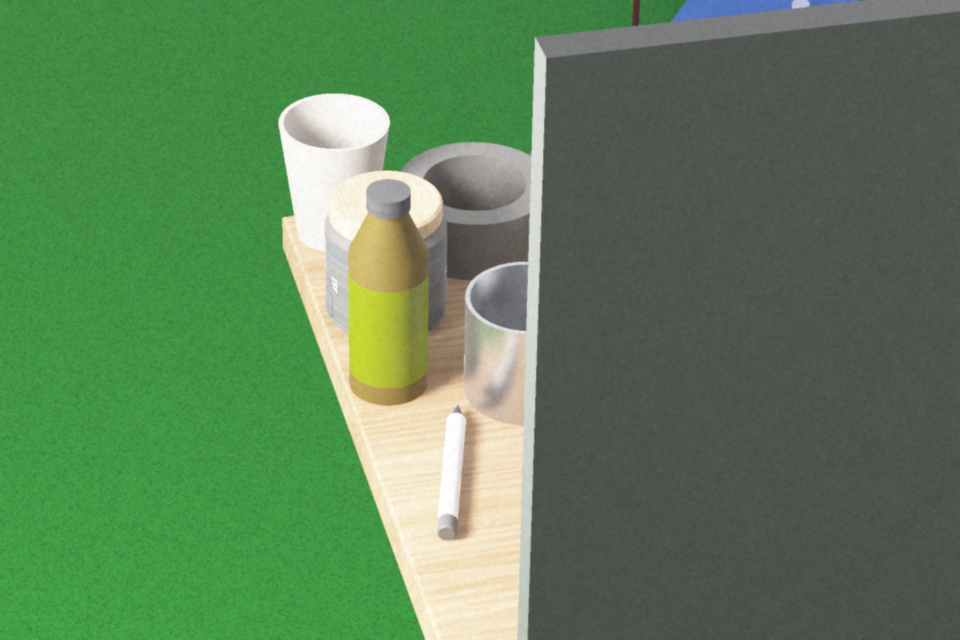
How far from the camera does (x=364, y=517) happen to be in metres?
3.122

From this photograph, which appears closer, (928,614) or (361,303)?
(928,614)

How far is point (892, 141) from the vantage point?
158.6 cm

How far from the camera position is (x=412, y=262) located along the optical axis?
215.5cm

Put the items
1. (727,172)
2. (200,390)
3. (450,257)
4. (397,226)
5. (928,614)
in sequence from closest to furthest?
(727,172) → (928,614) → (397,226) → (450,257) → (200,390)

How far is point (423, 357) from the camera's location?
2208 millimetres

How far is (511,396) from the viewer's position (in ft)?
7.166

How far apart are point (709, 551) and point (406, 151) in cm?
199.8

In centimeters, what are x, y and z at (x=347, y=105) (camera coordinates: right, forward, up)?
(-9.7, 236.9, 15.7)

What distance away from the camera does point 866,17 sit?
1.546 meters

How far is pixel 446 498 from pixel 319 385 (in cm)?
119.8

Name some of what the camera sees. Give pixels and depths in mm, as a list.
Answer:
- bottle [388, 300]: 2163 mm

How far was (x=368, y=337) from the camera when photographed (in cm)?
218.4

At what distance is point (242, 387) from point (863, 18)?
1.811 meters

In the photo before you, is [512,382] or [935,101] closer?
[935,101]

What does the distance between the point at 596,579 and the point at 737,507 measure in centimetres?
8.3

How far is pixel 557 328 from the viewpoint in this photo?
1.600m

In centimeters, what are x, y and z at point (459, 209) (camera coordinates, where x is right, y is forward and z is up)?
(-1.5, 241.5, 8.2)
